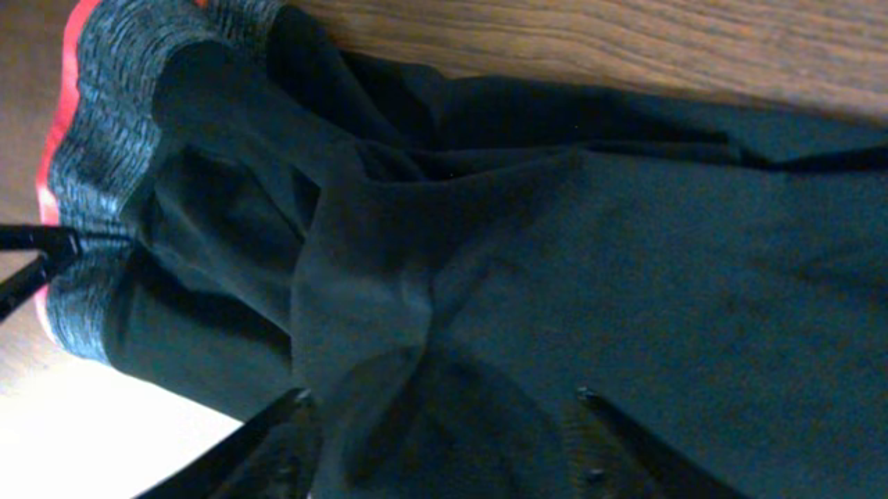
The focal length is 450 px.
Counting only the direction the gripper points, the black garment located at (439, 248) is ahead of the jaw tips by 8 cm.
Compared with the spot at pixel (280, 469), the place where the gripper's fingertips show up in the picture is higher.
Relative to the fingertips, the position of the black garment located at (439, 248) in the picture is higher.
